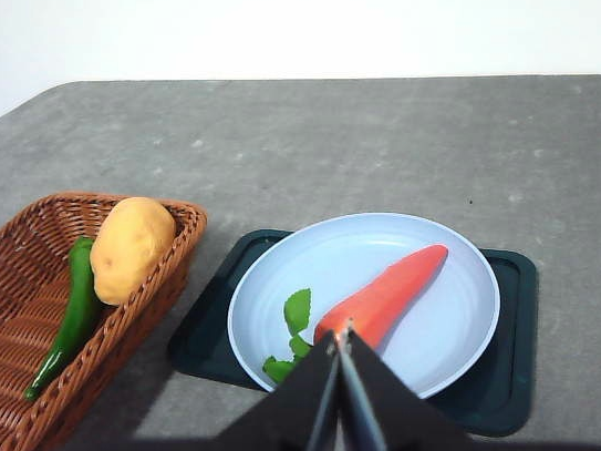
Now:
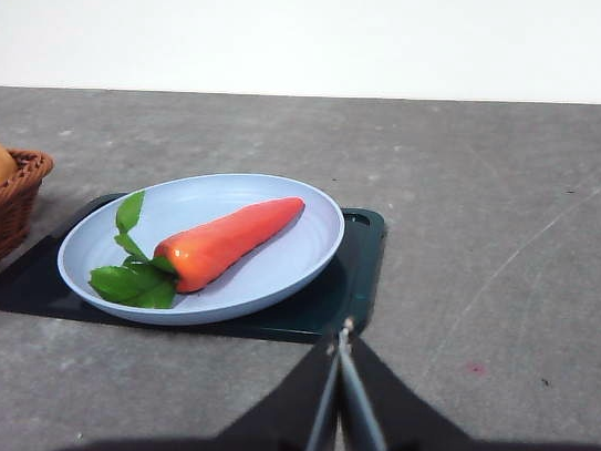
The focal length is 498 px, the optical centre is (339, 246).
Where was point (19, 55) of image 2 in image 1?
[141, 51]
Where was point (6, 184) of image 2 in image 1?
[172, 251]
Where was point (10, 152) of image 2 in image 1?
[167, 207]
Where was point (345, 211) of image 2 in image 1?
[490, 254]
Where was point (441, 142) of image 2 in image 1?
[588, 142]
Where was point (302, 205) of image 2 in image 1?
[445, 253]
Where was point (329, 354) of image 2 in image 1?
on the gripper
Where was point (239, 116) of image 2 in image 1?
[360, 112]
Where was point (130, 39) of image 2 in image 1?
[244, 29]
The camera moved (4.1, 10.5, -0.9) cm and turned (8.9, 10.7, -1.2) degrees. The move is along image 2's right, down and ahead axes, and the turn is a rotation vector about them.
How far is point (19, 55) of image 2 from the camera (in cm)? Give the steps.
Same point in image 1: (141, 51)
Lens distortion: small
With the camera's turn undone = (141, 51) rotated by (-8.9, -10.7, 1.2) degrees = (41, 117)
Parallax in y = 117 − 55 = 62 px
Pixels from centre = 117 − 246 = -129 px
Depth = (focal length × move down − pixels from centre × move ahead) / parallax = (498 × 10.5 − (-129) × (-0.9)) / 62 = (5229 − 116.1) / 62 = 5112.9 / 62 = 82.5 cm
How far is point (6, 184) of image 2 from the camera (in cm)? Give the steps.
Same point in image 1: (172, 251)
Lens distortion: small
With the camera's turn undone = (172, 251) rotated by (-8.9, -10.7, 1.2) degrees = (56, 328)
Parallax in y = 328 − 184 = 144 px
Pixels from centre = 328 − 246 = 82 px
Depth = (focal length × move down − pixels from centre × move ahead) / parallax = (498 × 10.5 − 82 × (-0.9)) / 144 = (5229 − (-73.8)) / 144 = 5302.8 / 144 = 36.8 cm
